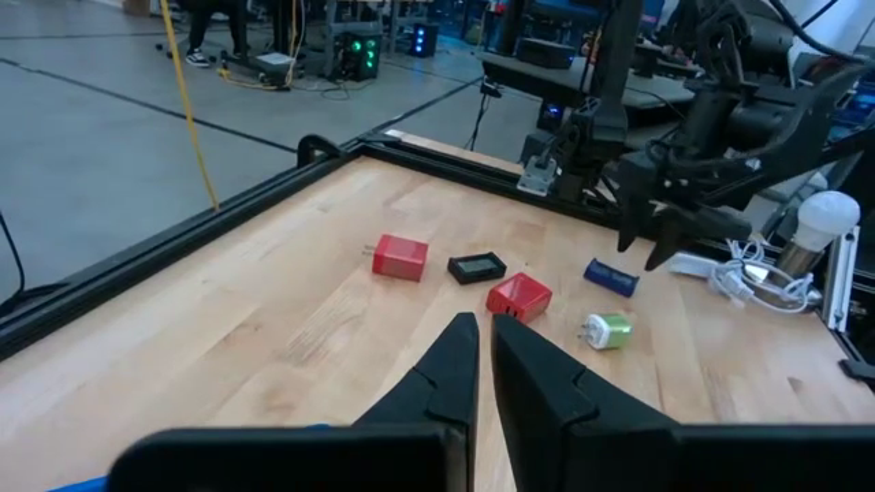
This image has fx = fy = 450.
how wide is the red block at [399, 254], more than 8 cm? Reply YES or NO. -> NO
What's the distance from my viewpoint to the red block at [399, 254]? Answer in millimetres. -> 491 mm
